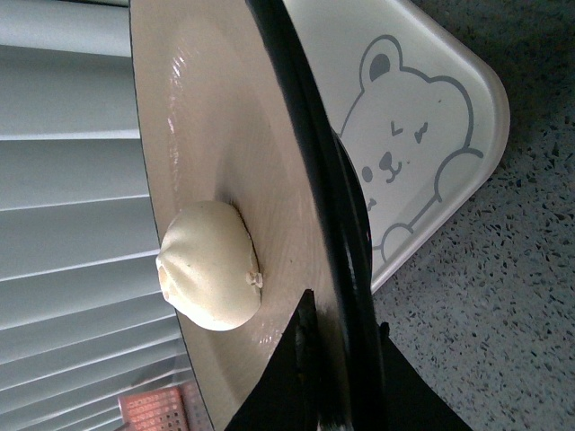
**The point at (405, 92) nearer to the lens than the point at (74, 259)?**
yes

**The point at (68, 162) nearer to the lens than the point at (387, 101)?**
no

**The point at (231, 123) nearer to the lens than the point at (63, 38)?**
yes

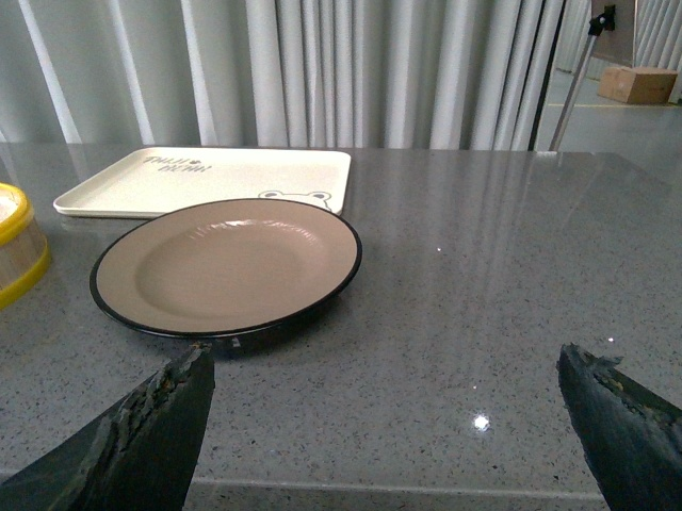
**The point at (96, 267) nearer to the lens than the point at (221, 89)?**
yes

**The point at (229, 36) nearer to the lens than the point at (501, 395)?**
no

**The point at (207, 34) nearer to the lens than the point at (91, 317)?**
no

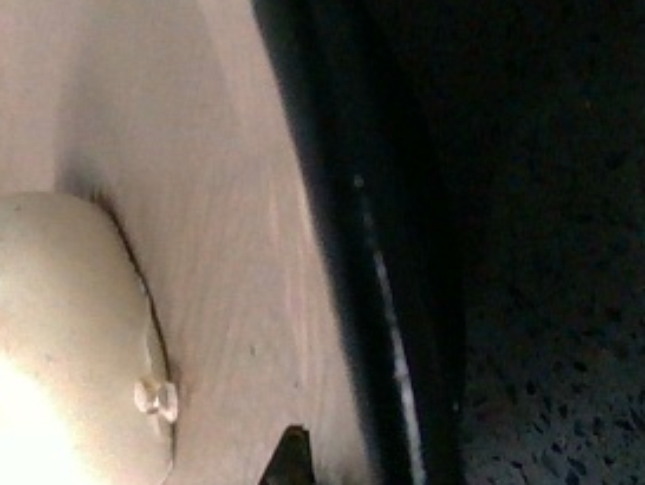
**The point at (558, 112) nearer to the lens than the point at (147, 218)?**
yes

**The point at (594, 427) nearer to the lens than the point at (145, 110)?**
yes

